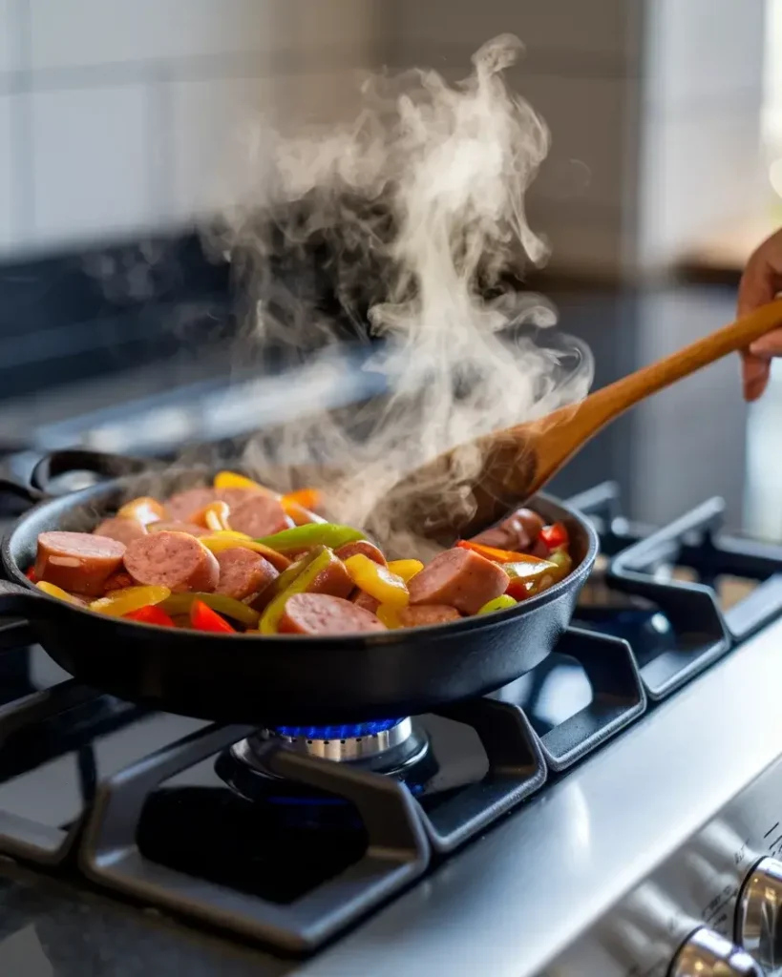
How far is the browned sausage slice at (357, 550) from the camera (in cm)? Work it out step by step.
Edges: (334, 551), (384, 556)
Actual span: about 2.1 cm
Span in the image = sqrt((384 - 334)^2 + (556 - 551)^2) = 50 px
Focal length: about 2410 px
Depth = focal length * actual span / span in the image = 2410 * 2.1 / 50 = 101.2 cm
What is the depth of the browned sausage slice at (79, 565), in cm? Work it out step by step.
Edges: (34, 564), (121, 564)
Actual span: about 3.5 cm
Span in the image = 121 - 34 = 87 px
Depth = focal length * actual span / span in the image = 2410 * 3.5 / 87 = 97.0 cm
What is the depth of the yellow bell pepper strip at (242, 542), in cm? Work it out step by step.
Edges: (200, 540), (287, 558)
Actual span: about 3.7 cm
Span in the image = sqrt((287 - 200)^2 + (558 - 540)^2) = 89 px
Depth = focal length * actual span / span in the image = 2410 * 3.7 / 89 = 100.2 cm
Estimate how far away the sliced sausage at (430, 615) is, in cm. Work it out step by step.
Edges: (399, 618), (461, 616)
Actual span: about 2.4 cm
Span in the image = sqrt((461 - 399)^2 + (618 - 616)^2) = 62 px
Depth = focal length * actual span / span in the image = 2410 * 2.4 / 62 = 93.3 cm
